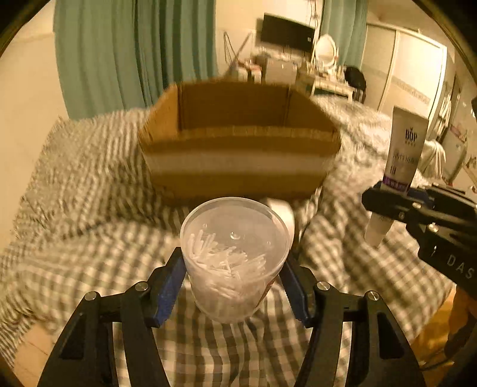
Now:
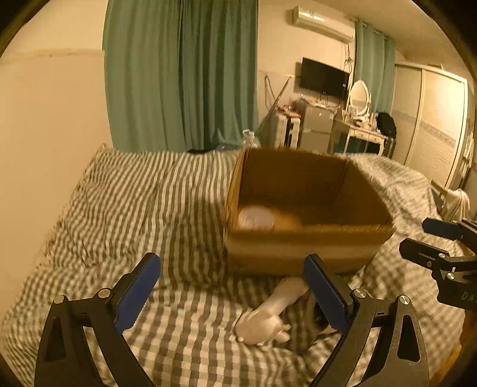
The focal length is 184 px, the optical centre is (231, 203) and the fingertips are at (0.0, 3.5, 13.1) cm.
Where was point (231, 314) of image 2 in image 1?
[159, 241]
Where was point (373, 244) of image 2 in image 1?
[318, 156]
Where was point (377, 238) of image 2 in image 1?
[320, 147]
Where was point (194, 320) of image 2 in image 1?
[119, 248]
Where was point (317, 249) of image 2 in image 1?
[251, 158]
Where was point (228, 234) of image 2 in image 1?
[146, 150]
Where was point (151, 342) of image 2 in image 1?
[73, 270]
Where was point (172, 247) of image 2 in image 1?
[112, 188]
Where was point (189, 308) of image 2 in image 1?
[117, 238]
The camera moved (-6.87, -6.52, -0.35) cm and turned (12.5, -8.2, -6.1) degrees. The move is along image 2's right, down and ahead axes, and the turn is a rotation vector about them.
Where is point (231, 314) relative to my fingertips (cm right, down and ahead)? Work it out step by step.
In image 1: (159, 241)
Lens distortion: too large to triangulate
Depth by eye ≈ 22.3 cm
Right of the camera ≈ 0.0 cm
Down from the camera ≈ 15.5 cm
From the fingertips = (right, down, depth) − fingertips = (0.0, 15.5, 22.3) − (0.0, 3.5, 13.1) = (0.0, 12.0, 9.2) cm
If I closed now, would that point be between the fingertips? no
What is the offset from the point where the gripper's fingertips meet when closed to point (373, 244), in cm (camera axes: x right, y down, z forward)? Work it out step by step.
In image 1: (318, 156)
Lens distortion: too large to triangulate
Depth by eye ≈ 21.6 cm
Right of the camera ≈ 22.1 cm
Down from the camera ≈ 6.4 cm
From the fingertips = (right, down, depth) − fingertips = (22.1, 6.4, 21.6) − (0.0, 3.5, 13.1) = (22.1, 2.9, 8.5) cm
If I closed now, would that point be between the fingertips? no
